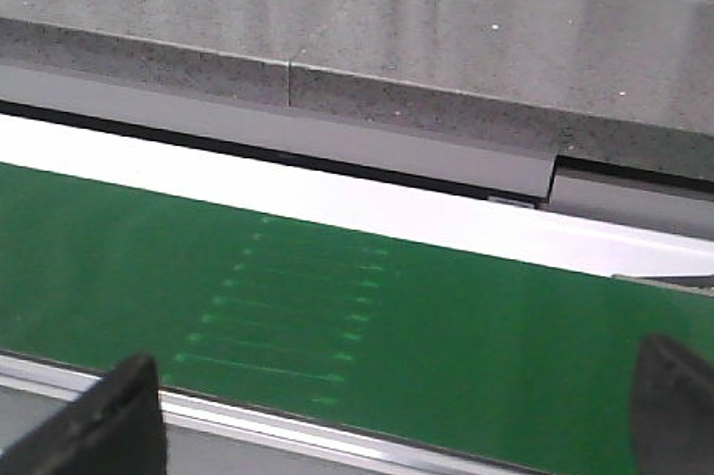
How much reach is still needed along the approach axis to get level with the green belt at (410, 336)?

about 23.7 centimeters

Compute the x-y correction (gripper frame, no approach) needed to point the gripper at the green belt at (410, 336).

right: 0.6 centimeters and down: 13.2 centimeters

